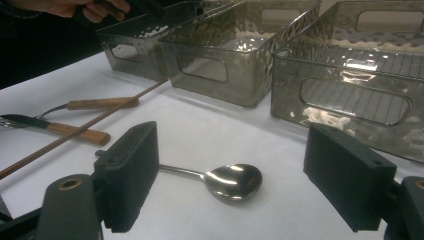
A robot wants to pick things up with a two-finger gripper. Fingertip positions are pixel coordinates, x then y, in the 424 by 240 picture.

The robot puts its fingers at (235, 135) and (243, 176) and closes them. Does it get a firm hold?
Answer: No

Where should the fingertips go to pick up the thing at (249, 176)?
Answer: [[229, 161], [239, 216]]

